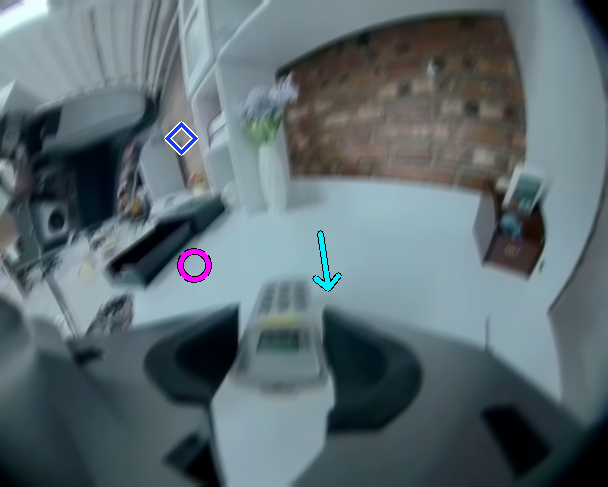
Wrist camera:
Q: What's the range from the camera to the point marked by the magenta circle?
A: 29.6 centimetres
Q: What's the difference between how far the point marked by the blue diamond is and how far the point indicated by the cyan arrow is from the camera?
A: 133.8 centimetres
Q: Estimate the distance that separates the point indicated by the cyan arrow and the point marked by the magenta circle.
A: 26.7 centimetres
